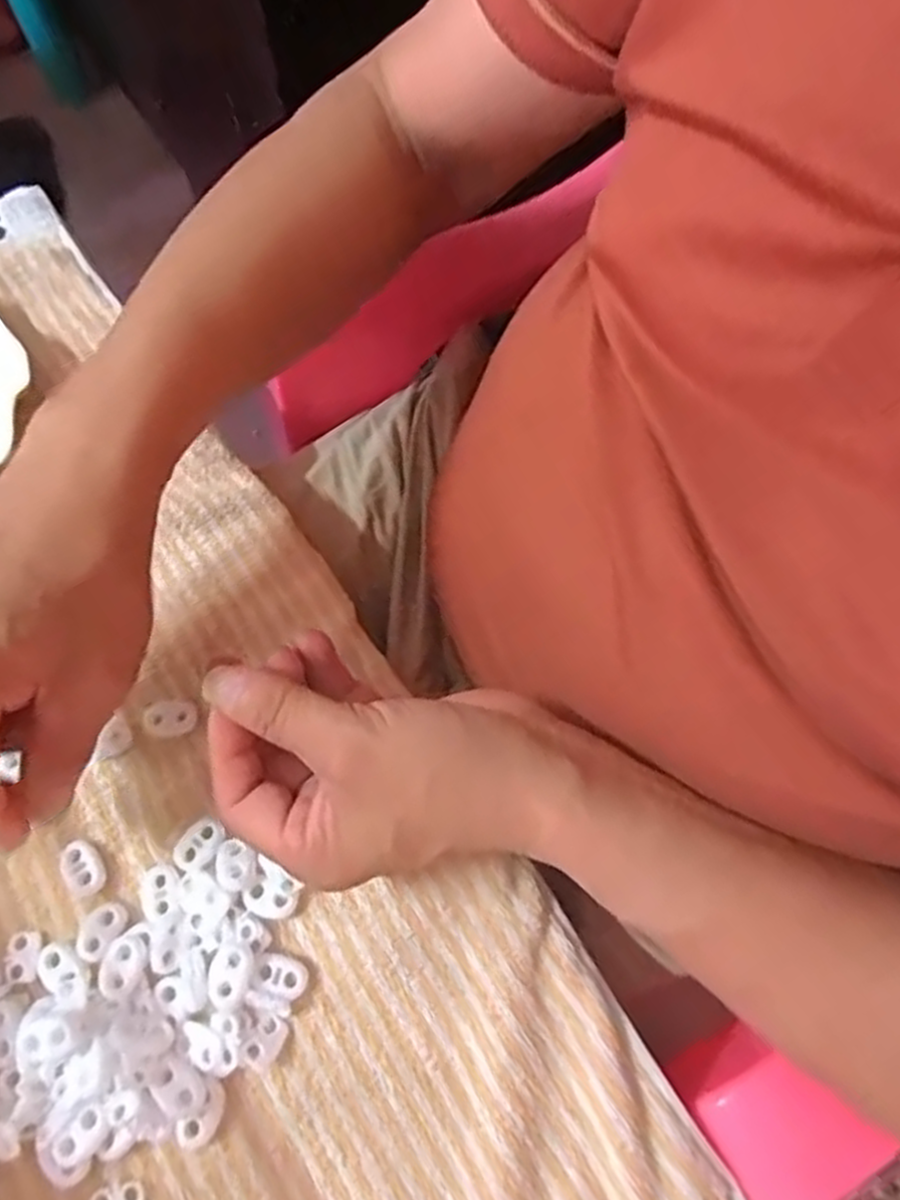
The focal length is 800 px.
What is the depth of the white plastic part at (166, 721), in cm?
34.6
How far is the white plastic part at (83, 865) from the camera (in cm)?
32.2
